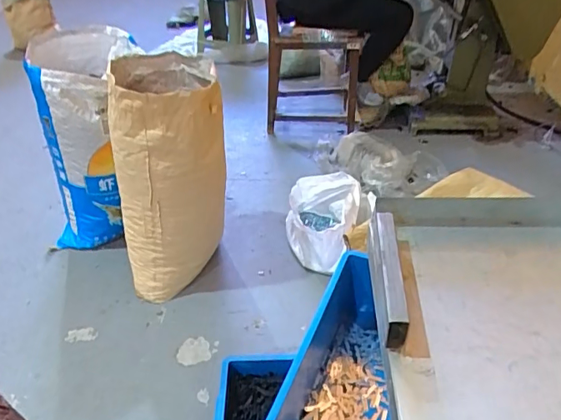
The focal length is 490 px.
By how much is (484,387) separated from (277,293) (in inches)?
49.17

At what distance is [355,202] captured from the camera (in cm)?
176.4

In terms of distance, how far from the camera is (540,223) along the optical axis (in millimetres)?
639

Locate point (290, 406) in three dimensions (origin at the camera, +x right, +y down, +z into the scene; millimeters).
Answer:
(22, 422, 1050)

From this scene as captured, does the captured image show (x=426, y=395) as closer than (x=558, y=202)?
Yes

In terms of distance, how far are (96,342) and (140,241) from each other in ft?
1.11

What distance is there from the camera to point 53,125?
1.52 metres

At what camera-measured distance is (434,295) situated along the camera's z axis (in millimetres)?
526

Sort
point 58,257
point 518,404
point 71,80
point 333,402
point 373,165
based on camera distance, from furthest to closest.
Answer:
1. point 373,165
2. point 58,257
3. point 71,80
4. point 333,402
5. point 518,404

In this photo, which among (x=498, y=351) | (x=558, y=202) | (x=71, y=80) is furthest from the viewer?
(x=71, y=80)

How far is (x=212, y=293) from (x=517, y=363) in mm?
1273

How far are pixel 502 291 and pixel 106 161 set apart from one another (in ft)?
4.46

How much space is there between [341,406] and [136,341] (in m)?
0.72

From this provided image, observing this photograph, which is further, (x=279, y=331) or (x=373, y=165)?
(x=373, y=165)

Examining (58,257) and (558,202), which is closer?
(558,202)

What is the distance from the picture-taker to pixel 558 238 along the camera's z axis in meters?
0.61

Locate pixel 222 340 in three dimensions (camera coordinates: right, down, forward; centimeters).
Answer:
(-18.4, 41.1, 154.4)

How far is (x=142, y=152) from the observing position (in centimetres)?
134.7

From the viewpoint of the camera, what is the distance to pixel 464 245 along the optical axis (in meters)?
0.60

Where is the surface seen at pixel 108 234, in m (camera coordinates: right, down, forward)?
(-0.638, 0.092, 1.828)

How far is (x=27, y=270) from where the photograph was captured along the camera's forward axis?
182.0cm

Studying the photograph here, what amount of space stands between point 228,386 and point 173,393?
0.882ft

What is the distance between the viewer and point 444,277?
552 mm
